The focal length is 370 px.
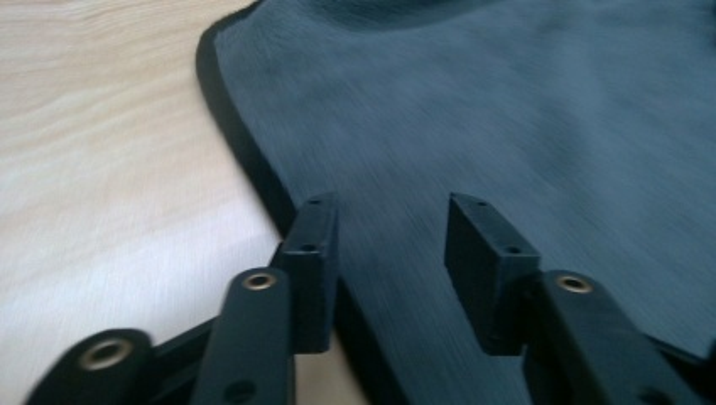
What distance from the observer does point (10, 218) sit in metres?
0.118

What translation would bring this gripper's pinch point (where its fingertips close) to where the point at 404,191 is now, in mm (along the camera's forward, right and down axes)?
(28, 8, -6)

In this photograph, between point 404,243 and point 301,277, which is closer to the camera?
point 301,277

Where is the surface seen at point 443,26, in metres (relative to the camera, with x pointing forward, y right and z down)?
(0.201, 0.047, -0.098)

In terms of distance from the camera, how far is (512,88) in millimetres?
187

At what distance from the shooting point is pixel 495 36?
204 millimetres

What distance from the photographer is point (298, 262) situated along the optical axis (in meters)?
0.074

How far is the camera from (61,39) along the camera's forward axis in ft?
0.520

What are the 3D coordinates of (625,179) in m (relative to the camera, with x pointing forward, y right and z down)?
(0.169, 0.124, -0.011)

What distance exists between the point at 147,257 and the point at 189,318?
2.6 cm

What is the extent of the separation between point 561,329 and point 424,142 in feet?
0.366

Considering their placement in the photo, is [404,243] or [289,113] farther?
[289,113]

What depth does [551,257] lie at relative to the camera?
0.442 ft

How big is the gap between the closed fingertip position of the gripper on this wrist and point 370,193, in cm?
3.3

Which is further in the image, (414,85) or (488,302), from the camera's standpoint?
(414,85)

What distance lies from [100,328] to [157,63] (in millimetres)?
113

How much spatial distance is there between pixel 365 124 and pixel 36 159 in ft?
0.402

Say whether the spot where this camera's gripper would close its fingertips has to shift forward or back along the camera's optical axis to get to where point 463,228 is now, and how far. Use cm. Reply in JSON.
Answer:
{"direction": "back", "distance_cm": 2.0}

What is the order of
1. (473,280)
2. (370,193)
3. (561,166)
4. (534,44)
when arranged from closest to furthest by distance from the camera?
(473,280) → (370,193) → (561,166) → (534,44)

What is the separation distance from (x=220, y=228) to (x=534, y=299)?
10.1 cm

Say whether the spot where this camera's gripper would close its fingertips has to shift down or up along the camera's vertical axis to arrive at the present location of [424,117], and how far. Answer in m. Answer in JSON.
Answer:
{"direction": "up", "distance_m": 0.041}

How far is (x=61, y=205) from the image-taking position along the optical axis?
0.403 ft

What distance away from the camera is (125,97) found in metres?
0.149

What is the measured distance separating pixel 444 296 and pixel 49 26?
7.90 inches

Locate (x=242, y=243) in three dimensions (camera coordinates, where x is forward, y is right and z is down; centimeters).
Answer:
(12.6, -4.0, 1.4)

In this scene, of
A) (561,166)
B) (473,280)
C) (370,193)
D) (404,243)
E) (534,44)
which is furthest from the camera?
(534,44)

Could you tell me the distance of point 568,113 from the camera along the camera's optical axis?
0.182 metres
